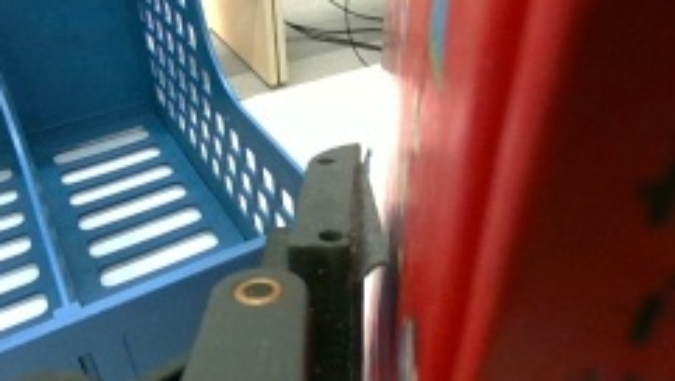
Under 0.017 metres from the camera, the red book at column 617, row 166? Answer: no
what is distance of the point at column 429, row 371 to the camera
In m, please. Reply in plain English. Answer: I'd say 0.049 metres.
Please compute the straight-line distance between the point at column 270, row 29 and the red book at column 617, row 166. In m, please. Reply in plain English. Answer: About 1.801 metres, straight-line.
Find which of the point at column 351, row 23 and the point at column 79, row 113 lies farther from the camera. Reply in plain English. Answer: It would be the point at column 351, row 23.
